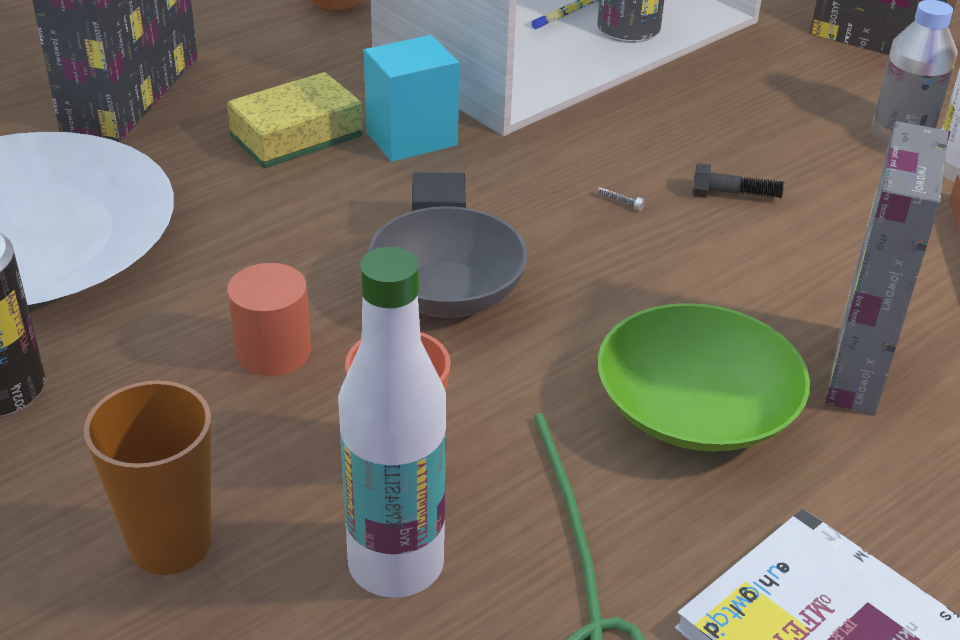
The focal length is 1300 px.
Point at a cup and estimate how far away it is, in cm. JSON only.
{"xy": [162, 489], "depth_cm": 74.0}
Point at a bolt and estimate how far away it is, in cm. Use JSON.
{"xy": [732, 184], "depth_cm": 112.1}
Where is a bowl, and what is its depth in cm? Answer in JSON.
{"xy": [457, 257], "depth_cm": 104.5}
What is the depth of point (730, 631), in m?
0.76
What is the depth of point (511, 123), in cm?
120.5
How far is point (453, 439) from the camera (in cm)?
89.5
